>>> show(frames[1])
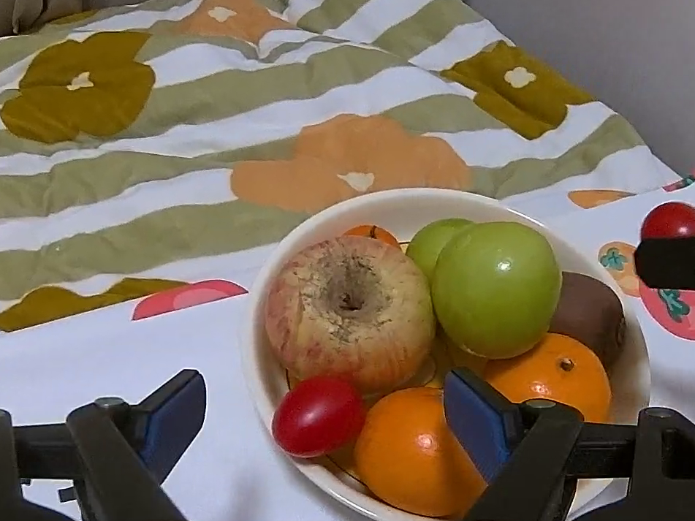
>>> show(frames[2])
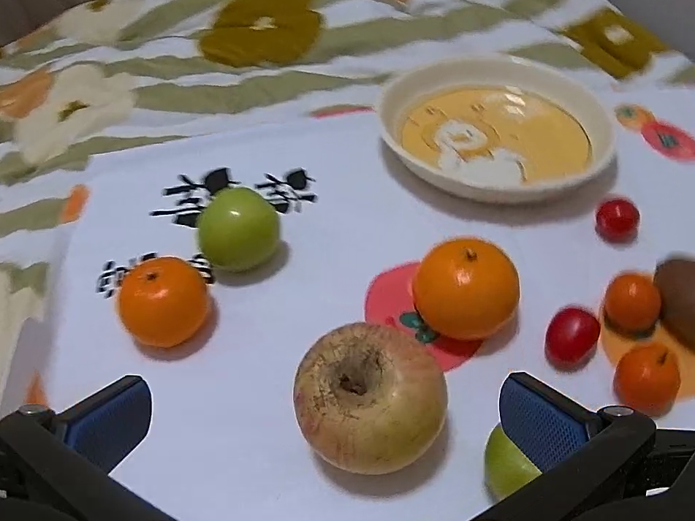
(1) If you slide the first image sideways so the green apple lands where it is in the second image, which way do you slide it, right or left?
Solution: left
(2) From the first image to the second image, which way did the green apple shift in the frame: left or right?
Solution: left
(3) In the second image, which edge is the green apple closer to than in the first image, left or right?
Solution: left
